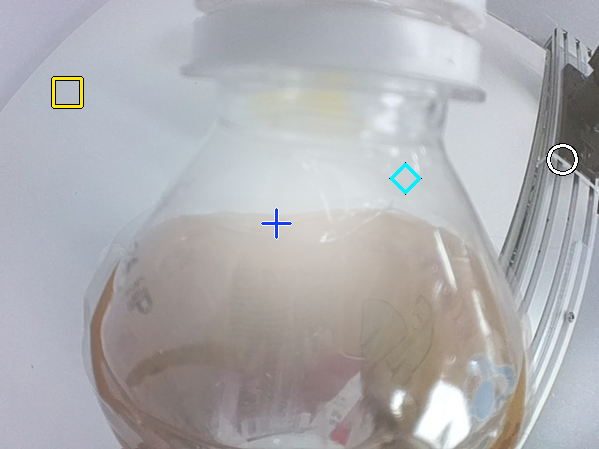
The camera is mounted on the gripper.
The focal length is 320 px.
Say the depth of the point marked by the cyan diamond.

About 0.293m.

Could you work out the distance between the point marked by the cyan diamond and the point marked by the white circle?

About 0.214m apart.

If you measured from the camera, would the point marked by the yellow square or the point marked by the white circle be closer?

I'd say the point marked by the white circle.

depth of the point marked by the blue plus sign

Looks like 0.270m.

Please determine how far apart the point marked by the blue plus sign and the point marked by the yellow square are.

Straight line: 0.364m.

